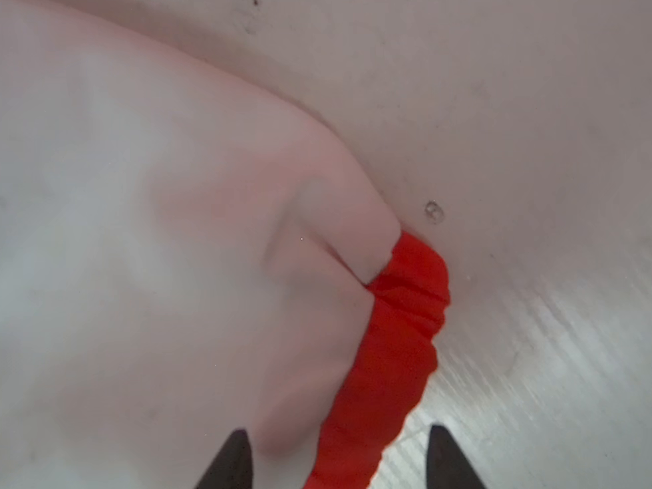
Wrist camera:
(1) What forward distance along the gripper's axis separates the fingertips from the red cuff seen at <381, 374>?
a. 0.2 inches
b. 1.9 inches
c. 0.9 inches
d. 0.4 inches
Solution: c
